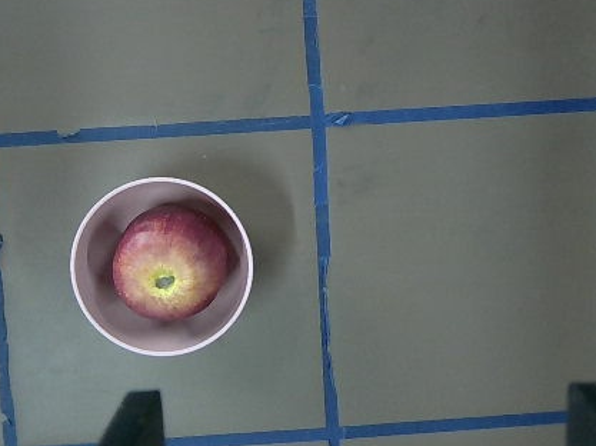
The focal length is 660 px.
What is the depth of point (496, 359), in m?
0.504
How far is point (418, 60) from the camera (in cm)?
48.4
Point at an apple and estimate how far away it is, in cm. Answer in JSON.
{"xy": [170, 262], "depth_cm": 42.4}
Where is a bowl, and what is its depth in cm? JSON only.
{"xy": [139, 333], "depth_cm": 45.5}
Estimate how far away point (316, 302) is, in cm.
49.8
